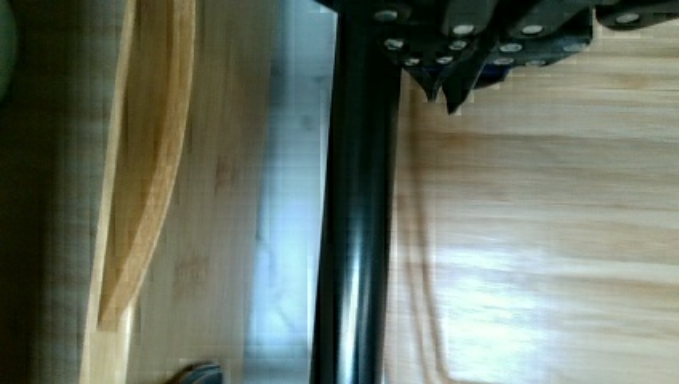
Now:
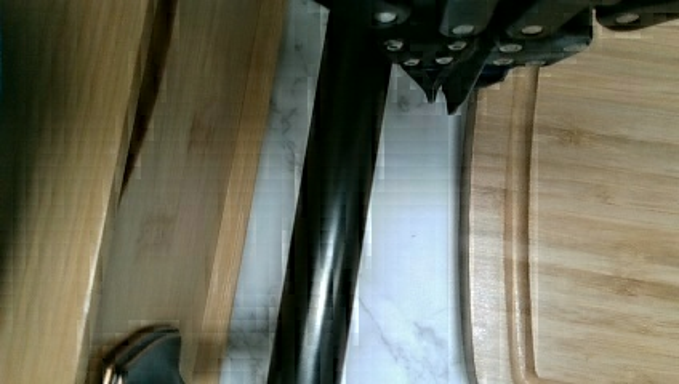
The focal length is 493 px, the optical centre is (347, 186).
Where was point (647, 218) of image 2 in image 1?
[536, 212]
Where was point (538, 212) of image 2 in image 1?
[430, 214]
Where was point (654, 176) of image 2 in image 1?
[539, 170]
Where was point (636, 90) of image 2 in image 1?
[517, 87]
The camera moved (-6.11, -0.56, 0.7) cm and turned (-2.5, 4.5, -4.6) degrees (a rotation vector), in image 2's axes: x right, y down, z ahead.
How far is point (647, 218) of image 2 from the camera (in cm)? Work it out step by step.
In image 1: (536, 212)
Lens distortion: small
With the camera's turn undone = (536, 212) rotated by (2.5, -4.5, 4.6) degrees = (491, 203)
Disparity in x = 491 - 647 = -156 px
Pixels from centre = 491 - 347 = 144 px
Depth = (focal length * move right - pixels from centre * move ahead) / disparity = (493 * (-6.11) - 144 * 0.7) / (-156) = (-3012.23 - 100.8) / (-156) = -3113.03 / (-156) = 20.0 cm
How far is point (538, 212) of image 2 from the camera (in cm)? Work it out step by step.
In image 1: (430, 214)
Lens distortion: small
With the camera's turn undone = (430, 214) rotated by (2.5, -4.5, 4.6) degrees = (389, 197)
Disparity in x = 389 - 538 = -149 px
Pixels from centre = 389 - 347 = 42 px
Depth = (focal length * move right - pixels from centre * move ahead) / disparity = (493 * (-6.11) - 42 * 0.7) / (-149) = (-3012.23 - 29.4) / (-149) = -3041.63 / (-149) = 20.4 cm
